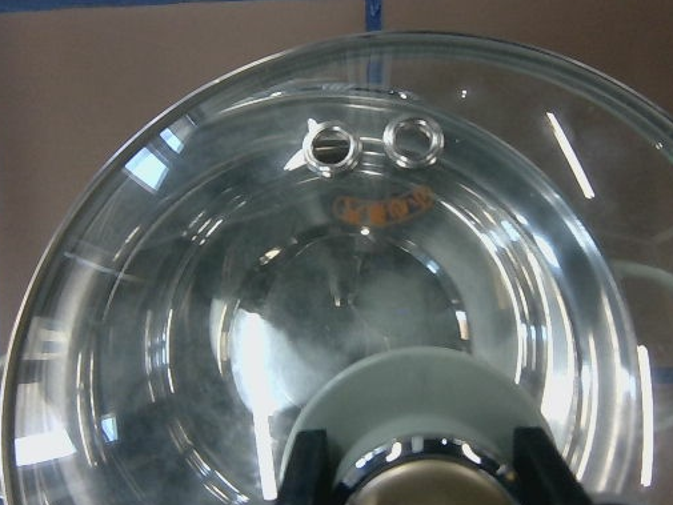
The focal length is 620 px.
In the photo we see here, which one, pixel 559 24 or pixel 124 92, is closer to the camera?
pixel 559 24

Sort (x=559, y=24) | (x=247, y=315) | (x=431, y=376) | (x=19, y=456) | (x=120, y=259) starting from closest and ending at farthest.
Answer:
(x=431, y=376) < (x=19, y=456) < (x=120, y=259) < (x=247, y=315) < (x=559, y=24)

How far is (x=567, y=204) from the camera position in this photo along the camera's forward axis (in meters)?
0.236

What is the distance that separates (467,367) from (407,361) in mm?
16

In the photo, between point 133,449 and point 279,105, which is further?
point 133,449

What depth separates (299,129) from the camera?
226mm

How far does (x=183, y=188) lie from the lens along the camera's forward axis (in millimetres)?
226

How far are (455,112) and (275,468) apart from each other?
6.49 inches

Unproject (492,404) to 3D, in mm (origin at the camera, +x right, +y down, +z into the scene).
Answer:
(39, 38, 154)

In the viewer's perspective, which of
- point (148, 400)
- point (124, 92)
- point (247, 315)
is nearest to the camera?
point (148, 400)

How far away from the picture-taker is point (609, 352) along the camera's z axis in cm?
24.7

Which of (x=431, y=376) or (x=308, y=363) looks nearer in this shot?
(x=431, y=376)

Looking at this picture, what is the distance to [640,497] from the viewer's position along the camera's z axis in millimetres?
238

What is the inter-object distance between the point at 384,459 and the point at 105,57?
32.6 cm

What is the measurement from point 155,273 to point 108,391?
45 mm

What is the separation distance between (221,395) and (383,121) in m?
0.138

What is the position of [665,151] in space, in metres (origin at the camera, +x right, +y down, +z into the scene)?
(0.111, -0.034, 0.200)

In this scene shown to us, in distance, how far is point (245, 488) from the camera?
270 mm

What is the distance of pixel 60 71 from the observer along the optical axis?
379mm

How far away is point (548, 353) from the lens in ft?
0.874

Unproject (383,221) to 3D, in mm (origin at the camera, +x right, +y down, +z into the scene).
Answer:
(20, -13, 268)

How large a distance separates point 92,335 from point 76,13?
24.0 cm

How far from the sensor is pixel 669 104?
0.347 meters
